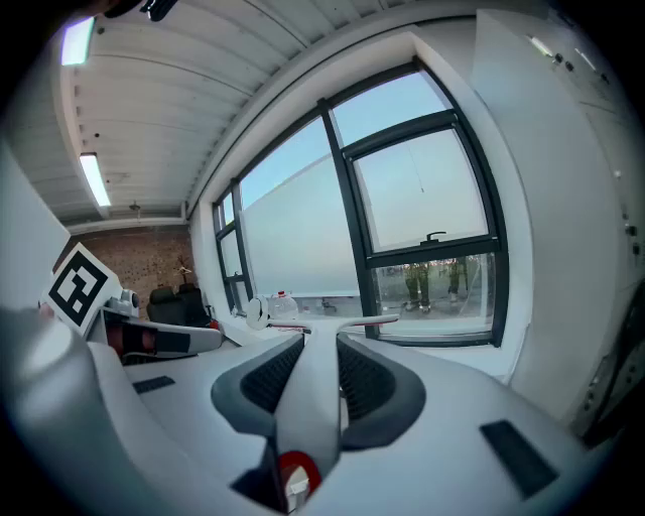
(1) pixel (269, 199) further from lens than pixel (398, 137)
Answer yes or no.
Solution: yes
(2) Please report the distance between the lens and pixel (220, 224). (in metres) Leave out the unit.
Solution: 2.68
(3) Which of the two, pixel (370, 283) or pixel (294, 230), is further from the camera?
Solution: pixel (294, 230)
(4) From where this photo was taken, how far away is pixel (277, 254), in metres? Leave out the unit.
Solution: 1.71
